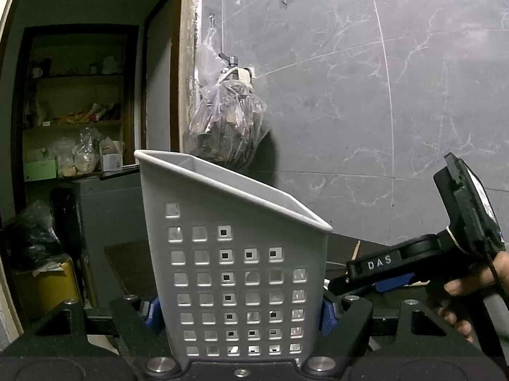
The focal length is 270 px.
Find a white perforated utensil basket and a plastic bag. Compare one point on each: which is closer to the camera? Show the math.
White perforated utensil basket: at (239, 259), depth ≈ 10.3 cm
Plastic bag: at (228, 125), depth ≈ 62.8 cm
Compare the depths: 10.3 < 62.8
Closer: white perforated utensil basket
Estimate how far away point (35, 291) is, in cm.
124.2
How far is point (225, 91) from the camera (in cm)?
65.7
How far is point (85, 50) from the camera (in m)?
1.54
